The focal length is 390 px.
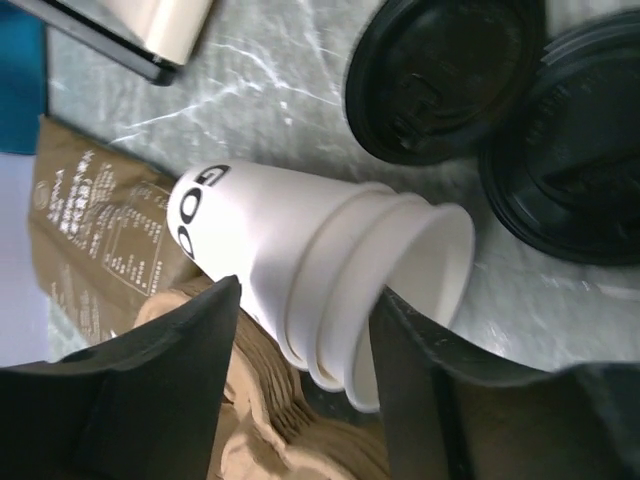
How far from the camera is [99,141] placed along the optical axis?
358mm

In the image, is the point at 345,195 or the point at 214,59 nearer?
the point at 345,195

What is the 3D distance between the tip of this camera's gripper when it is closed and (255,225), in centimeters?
3.3

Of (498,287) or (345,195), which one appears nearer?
(345,195)

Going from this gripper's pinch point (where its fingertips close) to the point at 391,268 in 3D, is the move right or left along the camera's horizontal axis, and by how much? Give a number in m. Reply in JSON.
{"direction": "right", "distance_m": 0.029}

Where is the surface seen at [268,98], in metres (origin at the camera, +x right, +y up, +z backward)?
(-0.032, 0.091, -0.248)

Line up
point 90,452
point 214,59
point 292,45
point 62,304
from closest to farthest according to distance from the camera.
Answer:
point 90,452
point 292,45
point 214,59
point 62,304

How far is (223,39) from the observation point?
26.3cm

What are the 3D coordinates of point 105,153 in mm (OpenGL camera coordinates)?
(-181, 75, -329)

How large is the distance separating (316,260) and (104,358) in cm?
7.5

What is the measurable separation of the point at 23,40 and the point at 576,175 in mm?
484

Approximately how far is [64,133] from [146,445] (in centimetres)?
38.1

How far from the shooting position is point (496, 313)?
0.611ft

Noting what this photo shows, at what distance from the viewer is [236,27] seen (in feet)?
0.841

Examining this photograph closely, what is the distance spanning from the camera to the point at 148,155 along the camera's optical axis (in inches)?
12.62

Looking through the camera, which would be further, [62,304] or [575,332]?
[62,304]

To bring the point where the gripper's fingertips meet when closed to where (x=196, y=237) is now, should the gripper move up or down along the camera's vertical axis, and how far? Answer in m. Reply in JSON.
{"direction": "up", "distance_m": 0.020}

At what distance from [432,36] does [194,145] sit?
18.4cm

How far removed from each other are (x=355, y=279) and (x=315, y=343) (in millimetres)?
26

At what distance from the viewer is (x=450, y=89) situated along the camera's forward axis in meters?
0.171

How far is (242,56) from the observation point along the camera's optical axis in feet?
0.840

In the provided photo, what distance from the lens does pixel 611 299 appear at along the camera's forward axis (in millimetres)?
161

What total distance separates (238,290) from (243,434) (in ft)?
0.293

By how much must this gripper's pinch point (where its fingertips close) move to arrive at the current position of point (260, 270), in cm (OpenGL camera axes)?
(-1.6, 0.7, 0.0)

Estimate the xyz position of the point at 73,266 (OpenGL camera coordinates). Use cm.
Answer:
(-21.5, -2.1, -34.0)

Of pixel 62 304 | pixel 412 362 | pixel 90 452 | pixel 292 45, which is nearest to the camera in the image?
pixel 90 452

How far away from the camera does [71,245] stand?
337 millimetres
